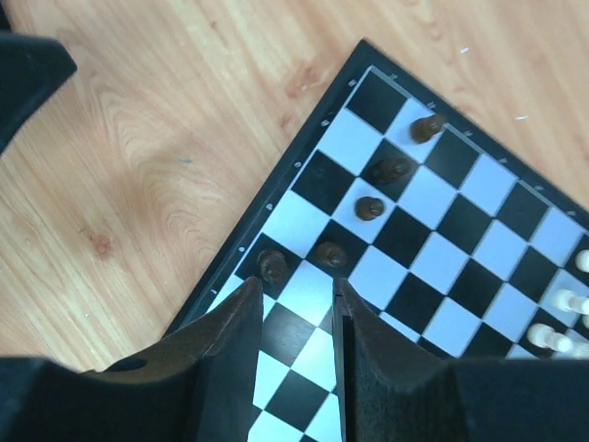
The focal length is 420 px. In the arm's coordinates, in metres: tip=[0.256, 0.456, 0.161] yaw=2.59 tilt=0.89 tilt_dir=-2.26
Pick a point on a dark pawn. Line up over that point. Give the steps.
Dark pawn: pixel (428, 126)
Spot straight below the gripper: (273, 266)
Offset right in the image ≈ 0.091 m
Offset up in the image ≈ 0.084 m
Image right, in the arm's axes = (cos(yaw), sin(yaw)) = (cos(2.59), sin(2.59)) = (-0.852, 0.524)
Image up, in the arm's axes = (-sin(yaw), cos(yaw)) = (-0.524, -0.852)
Move = offset right × image right + offset up × image up = 0.091 × (-0.852, 0.524) + 0.084 × (-0.524, -0.852) = (-0.122, -0.024) m
New position = tip + move = (0.256, 0.456) + (-0.122, -0.024) = (0.134, 0.432) m
Distance to move = √((-0.122)² + (-0.024)²) = 0.124 m
Lined up to begin with (within 0.02 m)? 0.124 ≥ 0.02, so no
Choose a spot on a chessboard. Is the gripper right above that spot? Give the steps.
Chessboard: pixel (399, 205)
Spot straight below the gripper: (273, 266)
Offset right in the image ≈ 0.082 m
Offset up in the image ≈ 0.039 m
Image right, in the arm's axes = (cos(yaw), sin(yaw)) = (cos(2.59), sin(2.59)) = (-0.852, 0.524)
Image up, in the arm's axes = (-sin(yaw), cos(yaw)) = (-0.524, -0.852)
Move = offset right × image right + offset up × image up = 0.082 × (-0.852, 0.524) + 0.039 × (-0.524, -0.852) = (-0.090, 0.010) m
New position = tip + move = (0.256, 0.456) + (-0.090, 0.010) = (0.166, 0.466) m
Distance to move = √((-0.090)² + 0.010²) = 0.091 m
Lined up (within 0.02 m)? 0.091 ≥ 0.02, so no
